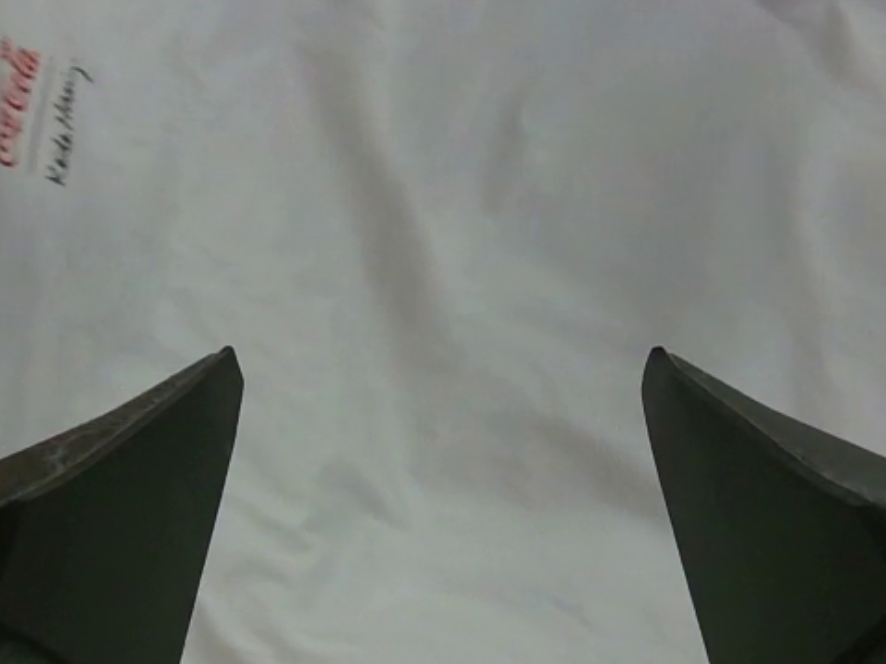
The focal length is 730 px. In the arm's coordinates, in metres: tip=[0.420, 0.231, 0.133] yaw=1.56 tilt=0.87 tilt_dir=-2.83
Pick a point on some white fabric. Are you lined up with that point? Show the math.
White fabric: at (515, 108)
Where the gripper would land, going straight down: (559, 309)
Error right in the image ≈ -0.016 m
Error up in the image ≈ 0.075 m
Image right, in the arm's axes = (cos(yaw), sin(yaw)) = (cos(1.56), sin(1.56)) = (0.011, 1.000)
Image up, in the arm's axes = (-sin(yaw), cos(yaw)) = (-1.000, 0.011)
Move = error right × image right + error up × image up = -0.016 × (0.011, 1.000) + 0.075 × (-1.000, 0.011) = (-0.075, -0.015) m
Target = tip + move = (0.420, 0.231) + (-0.075, -0.015) = (0.345, 0.216) m
Length of the move = √((-0.075)² + (-0.015)²) = 0.076 m
Lined up (within 0.02 m)? 0.076 ≥ 0.02, so no
